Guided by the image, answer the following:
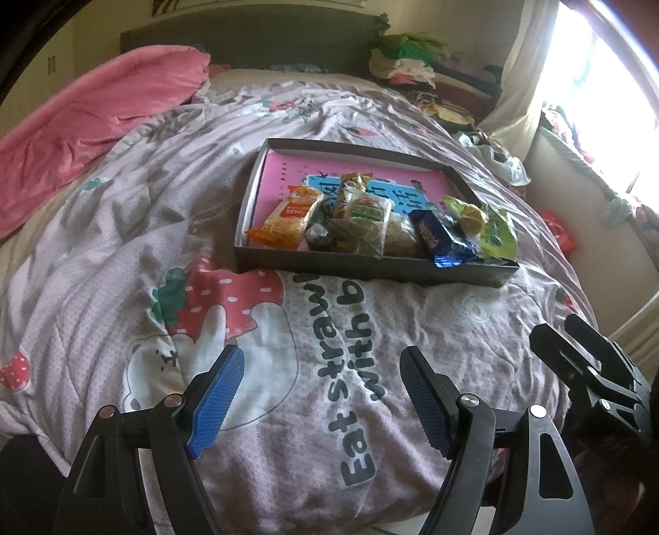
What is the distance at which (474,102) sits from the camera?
1.198 meters

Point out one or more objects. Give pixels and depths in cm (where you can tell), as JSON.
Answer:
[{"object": "orange pack", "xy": [288, 216], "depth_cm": 22.3}, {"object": "clear green-label bun pack", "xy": [365, 220]}, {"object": "green bag", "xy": [496, 234], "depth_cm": 21.5}, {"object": "strawberry-print quilt", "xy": [288, 370], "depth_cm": 16.9}, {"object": "shallow dark cardboard box", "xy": [371, 269], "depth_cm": 21.2}, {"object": "blue pack", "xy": [447, 243], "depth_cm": 20.6}]

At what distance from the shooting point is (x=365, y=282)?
0.711 feet

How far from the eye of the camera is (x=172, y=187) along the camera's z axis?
24.7 centimetres

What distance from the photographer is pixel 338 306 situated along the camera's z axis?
7.91 inches

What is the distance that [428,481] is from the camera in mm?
127

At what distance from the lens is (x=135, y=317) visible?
0.537 ft

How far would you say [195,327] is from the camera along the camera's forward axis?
16.6 cm

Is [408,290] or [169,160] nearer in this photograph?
[408,290]

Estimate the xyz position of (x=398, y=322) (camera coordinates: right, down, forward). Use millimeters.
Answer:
(63, 35, 208)

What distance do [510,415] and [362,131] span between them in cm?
56.9

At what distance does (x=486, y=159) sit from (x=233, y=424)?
59.89 inches

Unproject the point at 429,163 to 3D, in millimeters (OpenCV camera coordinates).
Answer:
(173, -194, 361)

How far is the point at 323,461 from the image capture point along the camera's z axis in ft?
0.447

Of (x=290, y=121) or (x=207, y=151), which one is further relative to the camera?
(x=290, y=121)

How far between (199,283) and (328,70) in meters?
2.045

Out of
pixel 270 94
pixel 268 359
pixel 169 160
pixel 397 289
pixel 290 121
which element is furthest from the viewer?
pixel 270 94

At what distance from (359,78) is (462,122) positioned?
30.81 inches
